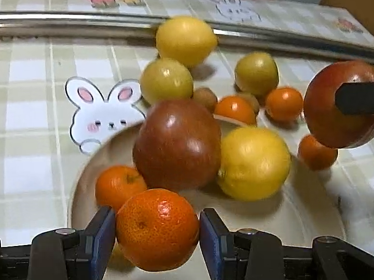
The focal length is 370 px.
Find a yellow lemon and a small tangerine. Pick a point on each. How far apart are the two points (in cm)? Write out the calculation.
Yellow lemon: pixel (255, 163), depth ≈ 23.5 cm
Small tangerine: pixel (119, 185), depth ≈ 22.6 cm
Offset across the image ≈ 8.9 cm
Depth offset = 23.5 − 22.6 = 0.9 cm
Total distance = √(offset across the image² + depth offset²) = √(8.9² + 0.9²) = 8.9 cm
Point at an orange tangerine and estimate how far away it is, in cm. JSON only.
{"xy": [158, 228], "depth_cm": 13.4}
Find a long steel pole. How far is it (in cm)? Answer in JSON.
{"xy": [65, 24], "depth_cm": 38.0}
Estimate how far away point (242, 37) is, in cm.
43.4
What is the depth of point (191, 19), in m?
0.367
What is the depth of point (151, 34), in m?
0.404
